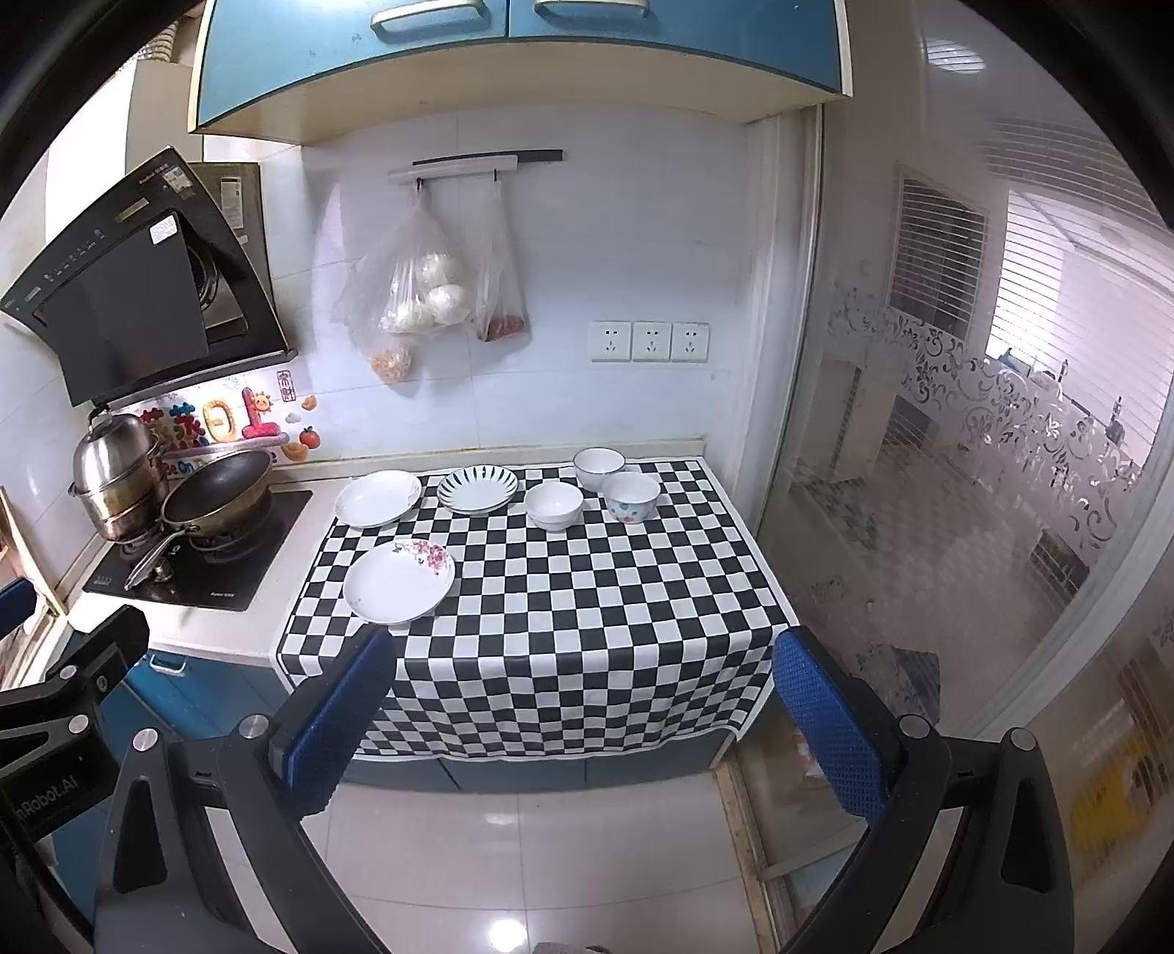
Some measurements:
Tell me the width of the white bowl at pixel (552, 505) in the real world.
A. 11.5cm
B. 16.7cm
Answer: A. 11.5cm
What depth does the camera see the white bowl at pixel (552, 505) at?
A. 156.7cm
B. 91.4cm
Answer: B. 91.4cm
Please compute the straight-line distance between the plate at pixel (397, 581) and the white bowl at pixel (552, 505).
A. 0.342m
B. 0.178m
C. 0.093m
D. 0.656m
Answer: A. 0.342m
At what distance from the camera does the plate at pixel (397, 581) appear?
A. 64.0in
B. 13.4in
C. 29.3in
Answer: C. 29.3in
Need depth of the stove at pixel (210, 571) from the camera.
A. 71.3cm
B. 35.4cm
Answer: A. 71.3cm
